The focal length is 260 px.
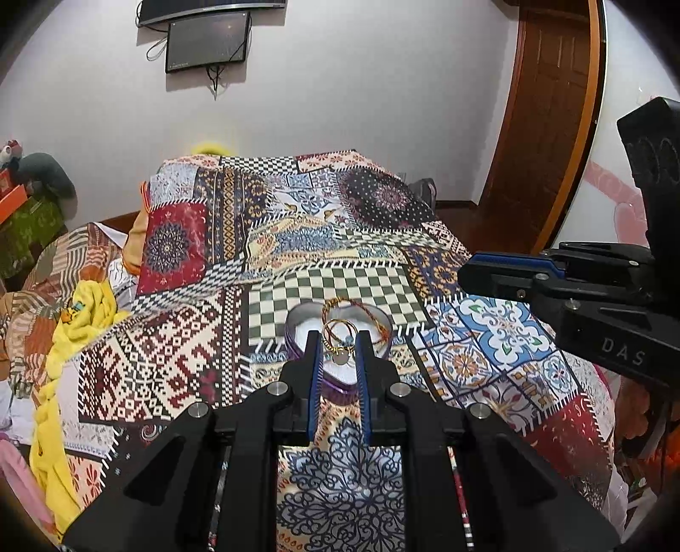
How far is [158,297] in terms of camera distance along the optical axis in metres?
0.400

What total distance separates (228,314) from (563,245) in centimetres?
30.9

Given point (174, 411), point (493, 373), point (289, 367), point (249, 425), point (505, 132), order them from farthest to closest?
point (505, 132) > point (493, 373) > point (174, 411) > point (289, 367) > point (249, 425)

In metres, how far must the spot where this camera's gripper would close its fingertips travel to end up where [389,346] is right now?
0.114

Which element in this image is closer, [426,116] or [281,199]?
[281,199]

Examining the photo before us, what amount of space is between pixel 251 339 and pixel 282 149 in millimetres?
1328

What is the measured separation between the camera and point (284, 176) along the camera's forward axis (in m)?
0.716

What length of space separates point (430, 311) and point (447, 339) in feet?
0.154

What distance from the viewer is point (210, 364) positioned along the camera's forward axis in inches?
8.71

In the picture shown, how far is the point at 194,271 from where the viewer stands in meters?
0.456

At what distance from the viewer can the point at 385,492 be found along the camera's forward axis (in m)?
0.137

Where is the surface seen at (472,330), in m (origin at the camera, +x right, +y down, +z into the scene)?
(0.161, 0.070, 0.285)

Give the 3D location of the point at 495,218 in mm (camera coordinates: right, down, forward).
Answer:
(1257, -453, 1825)

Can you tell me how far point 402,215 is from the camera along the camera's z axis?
0.670 m

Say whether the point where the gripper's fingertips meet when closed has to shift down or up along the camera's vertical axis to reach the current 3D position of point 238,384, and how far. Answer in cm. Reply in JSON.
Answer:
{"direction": "down", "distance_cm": 6.8}

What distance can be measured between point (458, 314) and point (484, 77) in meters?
2.040

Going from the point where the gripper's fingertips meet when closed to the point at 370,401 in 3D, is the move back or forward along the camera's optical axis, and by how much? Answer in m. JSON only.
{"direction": "back", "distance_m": 0.053}

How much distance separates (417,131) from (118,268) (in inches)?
69.08

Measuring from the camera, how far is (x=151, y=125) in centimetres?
90.4

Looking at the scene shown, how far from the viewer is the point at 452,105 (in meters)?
1.420

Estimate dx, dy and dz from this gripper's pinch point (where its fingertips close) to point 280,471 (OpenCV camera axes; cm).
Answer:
(-4.6, 11.7, 2.3)

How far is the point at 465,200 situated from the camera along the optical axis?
208.5cm

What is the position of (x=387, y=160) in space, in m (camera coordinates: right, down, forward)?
(0.307, -0.751, 1.590)

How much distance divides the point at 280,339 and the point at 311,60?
55.17 inches

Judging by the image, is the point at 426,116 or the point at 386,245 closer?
the point at 386,245

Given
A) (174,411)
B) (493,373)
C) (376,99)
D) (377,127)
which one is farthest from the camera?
(377,127)

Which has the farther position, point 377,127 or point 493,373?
point 377,127
